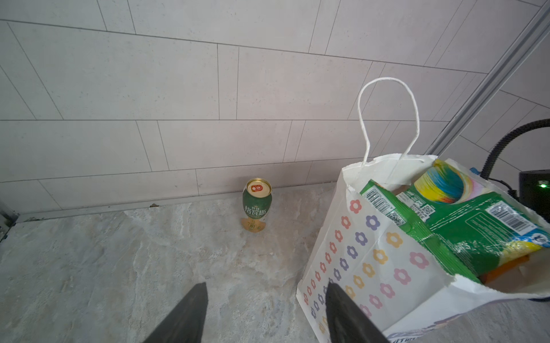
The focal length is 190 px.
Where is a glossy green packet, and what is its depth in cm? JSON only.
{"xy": [384, 201], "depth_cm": 21.7}
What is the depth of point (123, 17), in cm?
28.5
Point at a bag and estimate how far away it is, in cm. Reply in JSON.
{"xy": [365, 256], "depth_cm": 19.4}
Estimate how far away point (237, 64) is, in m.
0.362
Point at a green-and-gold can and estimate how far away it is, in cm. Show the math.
Position in the image: (256, 193)
Edges: (255, 231), (258, 178)
Size in the image = √((258 - 255)² + (231 - 178)²) = 53 px
Real size ≈ 11.8 cm
Depth = focal length · real size / size in the image = 190 · 11.8 / 53 = 42.3 cm
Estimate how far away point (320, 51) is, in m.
0.385
